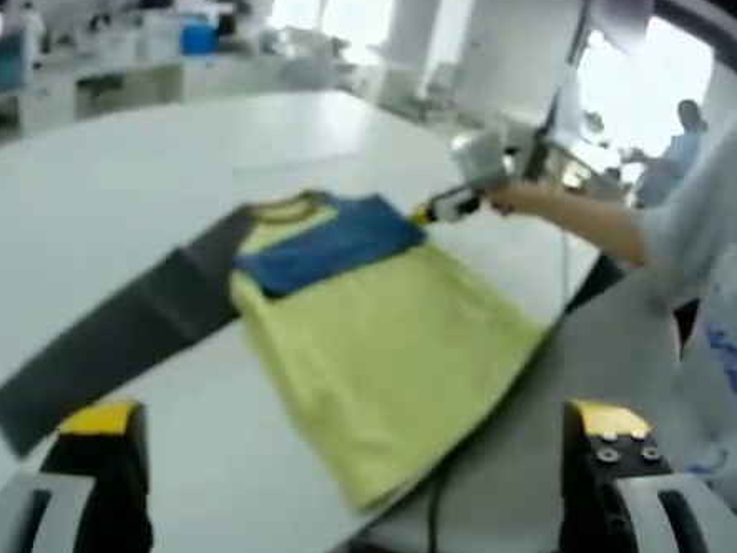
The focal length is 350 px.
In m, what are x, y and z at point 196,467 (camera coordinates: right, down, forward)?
(-0.137, 0.157, 0.232)

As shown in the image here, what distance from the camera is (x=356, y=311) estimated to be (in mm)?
411

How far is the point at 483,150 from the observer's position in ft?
1.440

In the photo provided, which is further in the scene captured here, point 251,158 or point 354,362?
point 251,158

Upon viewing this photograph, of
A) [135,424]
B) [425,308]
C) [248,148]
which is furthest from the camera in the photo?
[248,148]

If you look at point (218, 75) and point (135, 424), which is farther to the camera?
point (218, 75)

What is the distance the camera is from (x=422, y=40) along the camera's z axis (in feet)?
12.322

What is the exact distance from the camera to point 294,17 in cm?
469.1

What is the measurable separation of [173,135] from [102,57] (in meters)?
1.706

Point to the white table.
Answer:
[7, 203]

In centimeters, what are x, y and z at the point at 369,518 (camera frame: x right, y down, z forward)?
(0.3, 19.4, 23.5)

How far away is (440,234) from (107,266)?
1.702 ft

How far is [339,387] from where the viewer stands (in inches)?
12.56

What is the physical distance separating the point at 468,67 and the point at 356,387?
5.367 meters

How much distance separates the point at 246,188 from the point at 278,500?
19.77 inches

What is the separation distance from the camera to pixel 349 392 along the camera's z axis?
1.048ft

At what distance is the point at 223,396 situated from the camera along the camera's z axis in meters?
0.291

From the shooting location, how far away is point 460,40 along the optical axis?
3.954 meters

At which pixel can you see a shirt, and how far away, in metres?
(372,336), 0.386 metres
